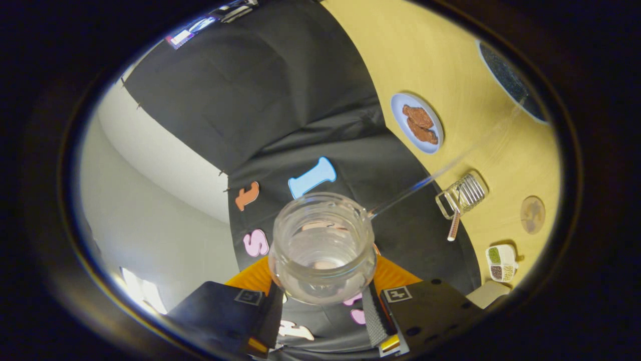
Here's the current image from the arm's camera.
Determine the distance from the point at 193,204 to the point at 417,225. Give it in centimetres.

357.6 centimetres

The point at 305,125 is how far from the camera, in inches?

43.4 inches

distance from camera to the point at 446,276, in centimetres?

43.3 centimetres

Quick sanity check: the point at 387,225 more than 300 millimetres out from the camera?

yes

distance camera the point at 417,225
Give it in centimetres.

59.7 centimetres

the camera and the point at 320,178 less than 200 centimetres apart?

yes

